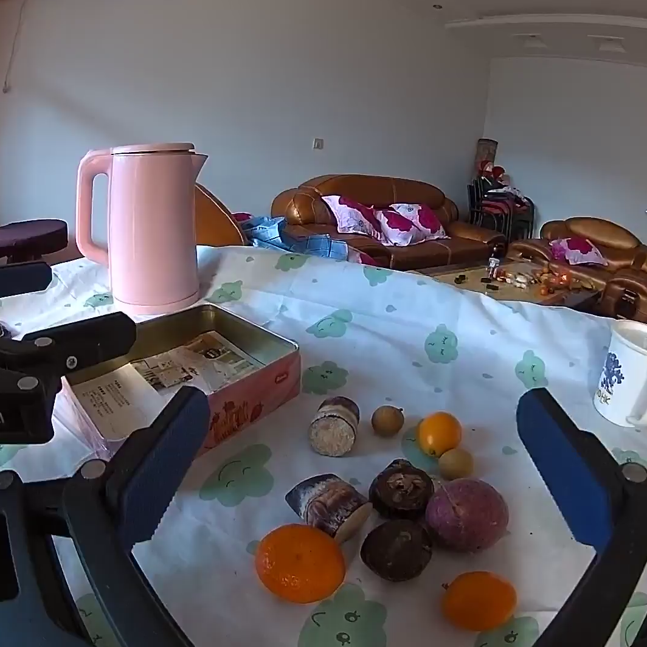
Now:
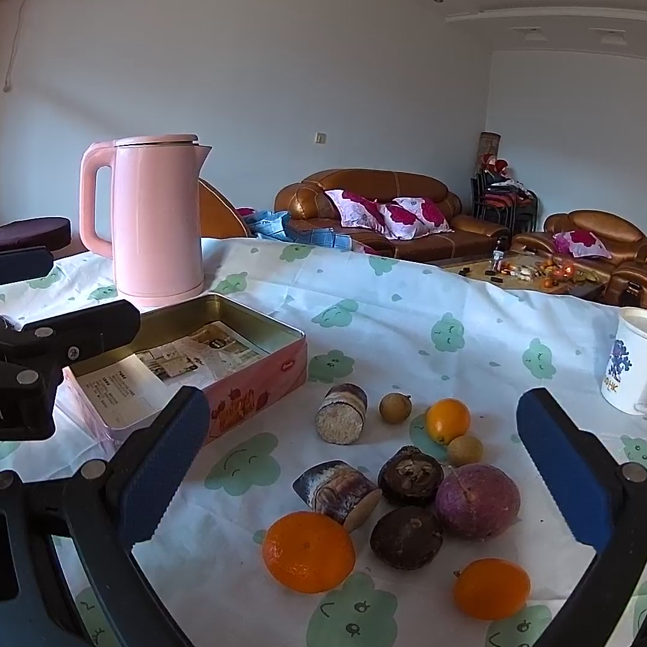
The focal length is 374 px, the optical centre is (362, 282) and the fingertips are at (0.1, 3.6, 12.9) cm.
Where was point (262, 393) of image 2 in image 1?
[256, 404]
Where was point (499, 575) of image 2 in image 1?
[486, 588]
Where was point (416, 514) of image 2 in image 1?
[406, 527]
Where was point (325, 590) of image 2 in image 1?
[316, 600]
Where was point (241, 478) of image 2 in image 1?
[235, 489]
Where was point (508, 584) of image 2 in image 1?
[495, 596]
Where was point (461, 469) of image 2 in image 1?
[451, 483]
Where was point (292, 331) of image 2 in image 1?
[286, 343]
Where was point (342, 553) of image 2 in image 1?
[333, 565]
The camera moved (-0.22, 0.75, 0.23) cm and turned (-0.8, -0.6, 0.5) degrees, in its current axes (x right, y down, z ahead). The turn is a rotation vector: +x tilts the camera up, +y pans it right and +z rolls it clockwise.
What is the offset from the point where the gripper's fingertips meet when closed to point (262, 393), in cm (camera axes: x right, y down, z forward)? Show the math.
Match in image 1: (256, 404)
Lens distortion: small
With the camera's turn undone = (256, 404) rotated by (0.8, 0.6, -0.5) degrees = (262, 399)
Disparity in y = 399 - 393 = 6 px, too small to triangulate
Estimated depth ≈ 29.2 cm
Right of the camera ≈ -8.2 cm
Down from the camera ≈ 9.1 cm
Offset = (right, down, depth) - fingertips = (-8.2, 9.1, 29.2) - (0.1, 3.6, 12.9) = (-8.3, 5.5, 16.3) cm
Would the fingertips close on that exact spot? no
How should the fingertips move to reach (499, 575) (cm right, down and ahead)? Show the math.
Match in image 1: (486, 588)
Lens distortion: too large to triangulate
Estimated depth ≈ 13.6 cm
Right of the camera ≈ 6.9 cm
Down from the camera ≈ 14.8 cm
Offset = (right, down, depth) - fingertips = (6.9, 14.8, 13.6) - (0.1, 3.6, 12.9) = (6.8, 11.2, 0.7) cm
Would the fingertips close on that exact spot? no
